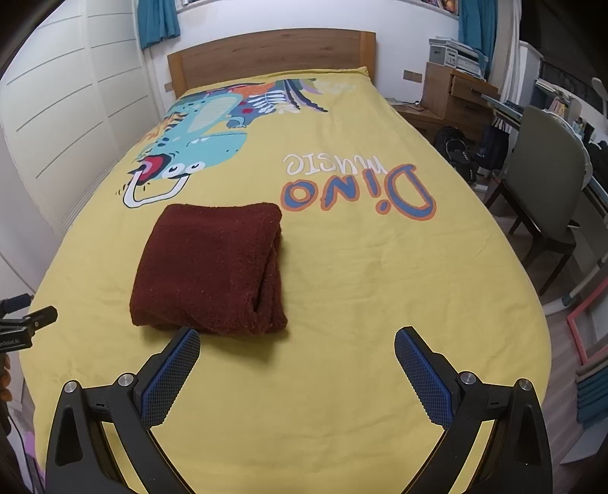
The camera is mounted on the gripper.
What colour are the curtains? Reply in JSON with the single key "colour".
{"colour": "teal"}
What's the depth of pixel column 298, row 80 in this frame? I need it in cm.
Pixel column 298, row 80 sits about 113.8 centimeters away.
How far away does the point at column 213, row 269 sit from the point where this was shot? I need it in cm.
Around 30.8 centimeters.
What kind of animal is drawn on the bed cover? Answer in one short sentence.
It has a cartoon dinosaur with its mouth open.
Depth estimate for pixel column 132, row 122, please. I need it in cm.
Estimated at 118.5 centimeters.
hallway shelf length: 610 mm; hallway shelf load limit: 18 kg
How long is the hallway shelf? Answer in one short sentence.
The hallway shelf is 610 mm long.
Quick one: depth of pixel column 275, row 70? I need it in cm.
About 125.0 centimeters from the camera.
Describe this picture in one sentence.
A two-jawed gripper is held over a bed with a yellow cartoon-print cover and a folded dark red cloth on it, with a chair, a desk and a wooden cabinet to the right.
